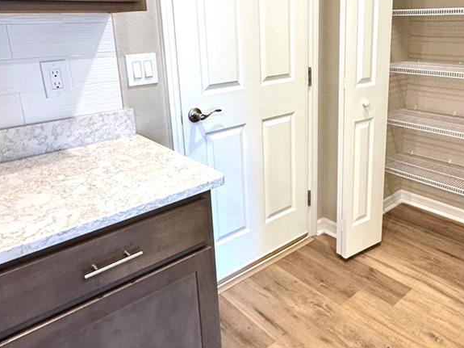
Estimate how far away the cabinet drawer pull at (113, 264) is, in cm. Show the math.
Opposite edges: (83, 276), (141, 250)
Physical size ≈ 15.3 cm
Apparent size = √((141 - 83)² + (276 - 250)²) = 64 px
Focal length ≈ 390 px
Distance from the camera = focal length × physical size / apparent size = 390 × 15.3 / 64 = 93.2 cm
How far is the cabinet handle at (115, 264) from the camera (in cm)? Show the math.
Opposite edges: (83, 275), (141, 250)
Physical size ≈ 15.2 cm
Apparent size = √((141 - 83)² + (275 - 250)²) = 63 px
Distance from the camera = focal length × physical size / apparent size = 390 × 15.2 / 63 = 94.1 cm
